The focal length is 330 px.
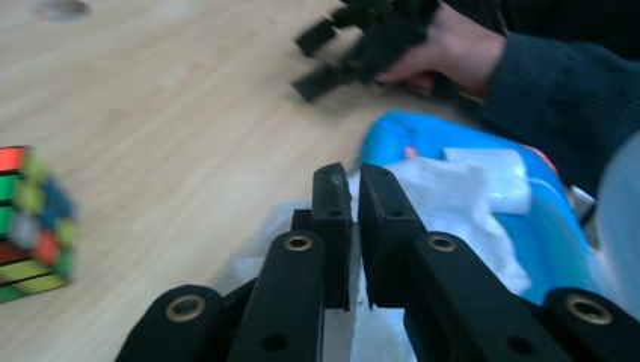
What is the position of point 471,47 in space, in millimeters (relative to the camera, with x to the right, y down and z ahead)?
(123, -109, 265)

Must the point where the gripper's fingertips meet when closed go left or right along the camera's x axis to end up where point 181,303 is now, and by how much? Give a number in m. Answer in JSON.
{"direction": "left", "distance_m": 0.034}

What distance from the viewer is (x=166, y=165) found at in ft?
0.782

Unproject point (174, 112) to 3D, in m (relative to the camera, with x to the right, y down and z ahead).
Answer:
(-0.121, -0.057, 0.271)

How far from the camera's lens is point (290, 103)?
0.298 meters

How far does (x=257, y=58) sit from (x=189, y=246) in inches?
8.32

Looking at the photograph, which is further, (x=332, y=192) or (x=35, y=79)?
(x=35, y=79)

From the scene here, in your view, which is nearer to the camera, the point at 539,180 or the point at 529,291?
the point at 529,291

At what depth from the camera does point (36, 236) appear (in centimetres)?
15.7

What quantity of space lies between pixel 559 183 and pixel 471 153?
5.0cm

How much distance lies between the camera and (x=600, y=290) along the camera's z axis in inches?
5.62

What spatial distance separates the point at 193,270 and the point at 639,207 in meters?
0.222

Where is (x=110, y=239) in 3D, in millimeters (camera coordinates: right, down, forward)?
(-128, 35, 199)

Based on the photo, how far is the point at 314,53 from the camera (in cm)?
35.1

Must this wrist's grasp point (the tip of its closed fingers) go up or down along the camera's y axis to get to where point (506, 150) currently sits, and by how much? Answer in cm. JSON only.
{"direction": "up", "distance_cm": 2.5}

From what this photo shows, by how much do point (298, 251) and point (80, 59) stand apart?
0.336 m

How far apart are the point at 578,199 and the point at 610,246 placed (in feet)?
0.491

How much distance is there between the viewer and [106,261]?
19.1 cm

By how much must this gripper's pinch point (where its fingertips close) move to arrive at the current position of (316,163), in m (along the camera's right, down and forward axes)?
(-0.013, -0.021, 0.144)

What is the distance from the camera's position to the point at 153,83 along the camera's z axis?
11.36 inches

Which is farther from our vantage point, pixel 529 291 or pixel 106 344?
pixel 106 344

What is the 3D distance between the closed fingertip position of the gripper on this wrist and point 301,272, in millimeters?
54

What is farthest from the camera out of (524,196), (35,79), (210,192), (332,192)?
(35,79)

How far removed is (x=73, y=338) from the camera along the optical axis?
165 mm

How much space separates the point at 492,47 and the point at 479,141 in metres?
0.126

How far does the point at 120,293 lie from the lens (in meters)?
0.181

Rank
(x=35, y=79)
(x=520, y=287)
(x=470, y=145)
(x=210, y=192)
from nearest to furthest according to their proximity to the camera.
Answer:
(x=520, y=287) < (x=470, y=145) < (x=210, y=192) < (x=35, y=79)
